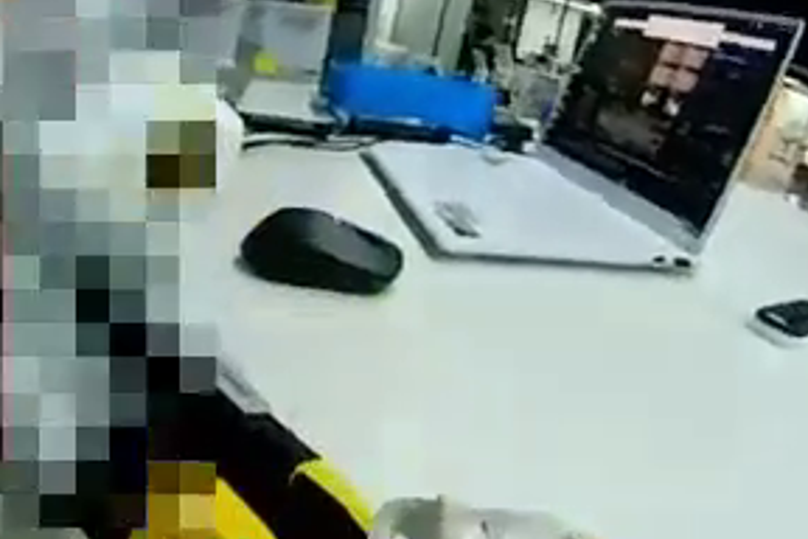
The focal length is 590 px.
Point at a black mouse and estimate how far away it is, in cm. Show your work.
Location: (318, 248)
Opposite edges: (246, 238), (401, 264)
Span in pixels = sqrt((401 - 246)**2 + (264 - 238)**2) = 157 px
Actual span ~ 9.6 cm
Depth = focal length * actual span / span in pixels = 590 * 9.6 / 157 = 36.1 cm
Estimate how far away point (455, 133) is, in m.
0.853
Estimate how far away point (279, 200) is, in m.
0.465
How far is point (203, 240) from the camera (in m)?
0.360
